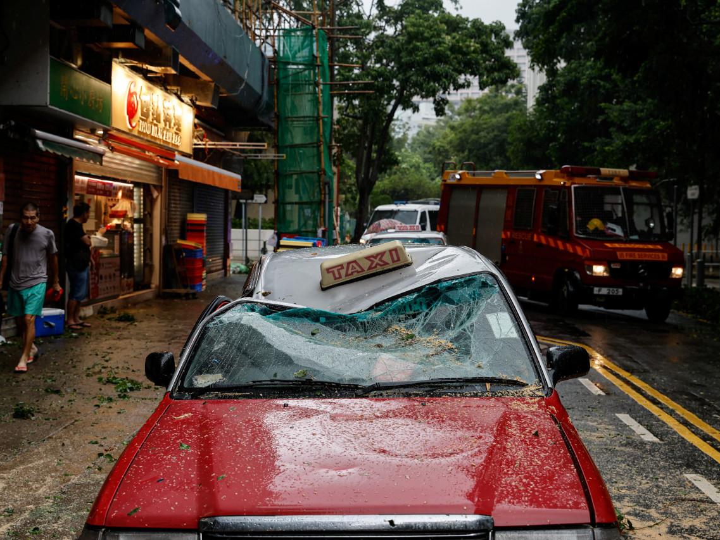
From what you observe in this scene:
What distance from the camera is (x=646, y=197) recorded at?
46.9 ft

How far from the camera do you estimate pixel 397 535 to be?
223 centimetres

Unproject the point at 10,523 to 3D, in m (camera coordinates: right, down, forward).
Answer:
(-1.98, 1.44, 4.11)

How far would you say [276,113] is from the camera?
21.3 m

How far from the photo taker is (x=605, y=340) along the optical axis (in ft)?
37.1

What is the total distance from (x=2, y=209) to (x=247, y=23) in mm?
11068

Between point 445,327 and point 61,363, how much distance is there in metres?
6.48

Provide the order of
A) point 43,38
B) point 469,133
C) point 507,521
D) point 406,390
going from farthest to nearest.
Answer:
point 469,133, point 43,38, point 406,390, point 507,521

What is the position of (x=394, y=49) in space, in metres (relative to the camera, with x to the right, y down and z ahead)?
(1.30, -8.40, 27.88)

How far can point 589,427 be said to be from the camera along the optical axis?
247 inches

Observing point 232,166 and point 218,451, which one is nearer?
point 218,451

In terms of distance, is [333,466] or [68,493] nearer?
[333,466]

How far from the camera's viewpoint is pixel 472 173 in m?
17.4

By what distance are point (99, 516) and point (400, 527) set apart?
3.21ft

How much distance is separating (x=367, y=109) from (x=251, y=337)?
26.4 meters

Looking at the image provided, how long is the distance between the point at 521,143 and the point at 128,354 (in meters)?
33.9

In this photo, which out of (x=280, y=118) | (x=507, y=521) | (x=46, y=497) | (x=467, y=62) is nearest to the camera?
(x=507, y=521)

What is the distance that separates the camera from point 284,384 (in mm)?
3214

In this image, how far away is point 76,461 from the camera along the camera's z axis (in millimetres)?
5268

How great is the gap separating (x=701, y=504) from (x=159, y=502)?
11.6 ft

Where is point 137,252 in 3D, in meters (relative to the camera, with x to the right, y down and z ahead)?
(-4.88, -0.37, 15.94)

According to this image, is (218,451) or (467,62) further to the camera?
(467,62)

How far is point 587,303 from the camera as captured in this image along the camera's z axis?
13.5 m
